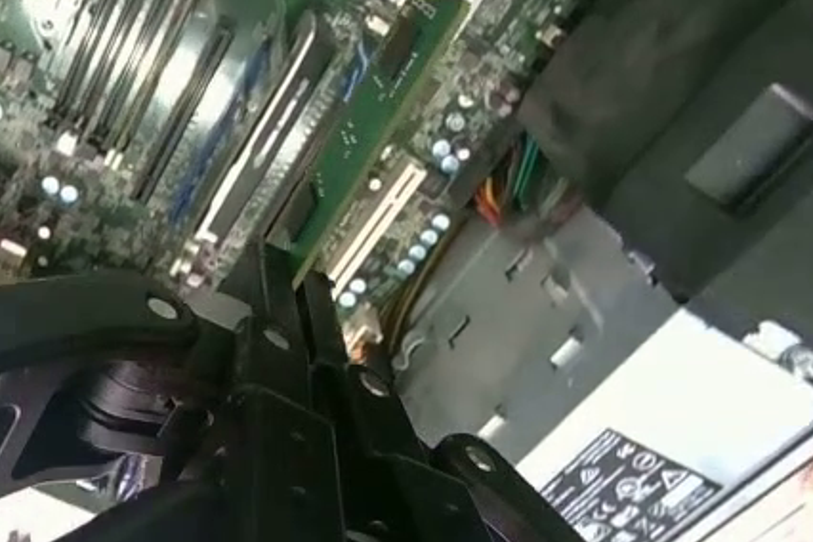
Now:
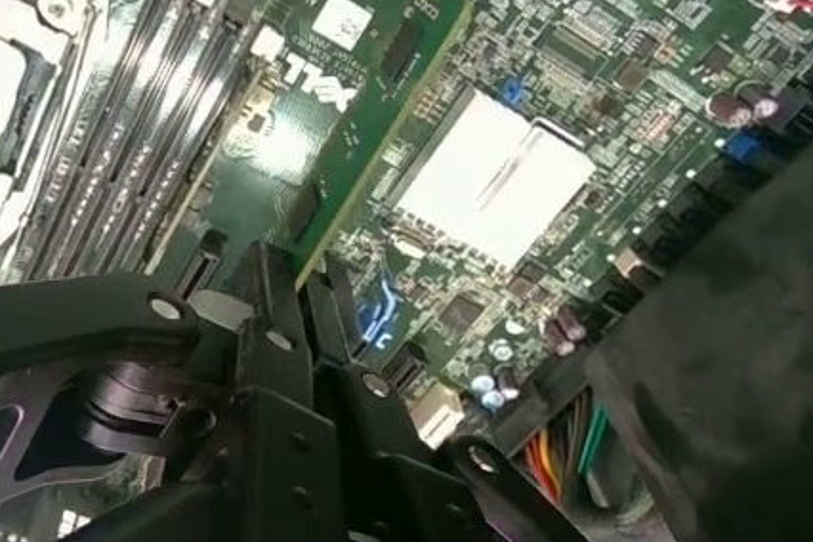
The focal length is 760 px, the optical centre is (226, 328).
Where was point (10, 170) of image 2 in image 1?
out of view
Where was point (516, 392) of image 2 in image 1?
[467, 152]
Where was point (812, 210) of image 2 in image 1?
out of view
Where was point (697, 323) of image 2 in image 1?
[593, 47]
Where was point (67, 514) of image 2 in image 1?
hidden
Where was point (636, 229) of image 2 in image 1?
[557, 9]
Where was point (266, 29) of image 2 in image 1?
out of view
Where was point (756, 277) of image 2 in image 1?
[632, 2]
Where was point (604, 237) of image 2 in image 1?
[532, 16]
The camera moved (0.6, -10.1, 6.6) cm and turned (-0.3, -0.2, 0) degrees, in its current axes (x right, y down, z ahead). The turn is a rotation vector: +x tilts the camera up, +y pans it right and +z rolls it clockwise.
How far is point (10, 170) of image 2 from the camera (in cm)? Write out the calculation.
Same point in image 1: out of view, so can't triangulate
Depth by eye ≈ 23.8 cm
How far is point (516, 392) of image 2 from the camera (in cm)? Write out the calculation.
Same point in image 1: (467, 152)
Lens distortion: small
Without the rotation = (467, 152) rotated by (0.3, 0.2, 0) degrees = (470, 148)
Parallax in y = 148 - 392 = -244 px
Pixels from centre = 148 - 328 = -180 px
Depth = (focal length * move down - pixels from centre * move ahead) / parallax = (760 * (-10.1) - (-180) * 6.6) / (-244) = (-7676 - (-1188)) / (-244) = -6488 / (-244) = 26.6 cm
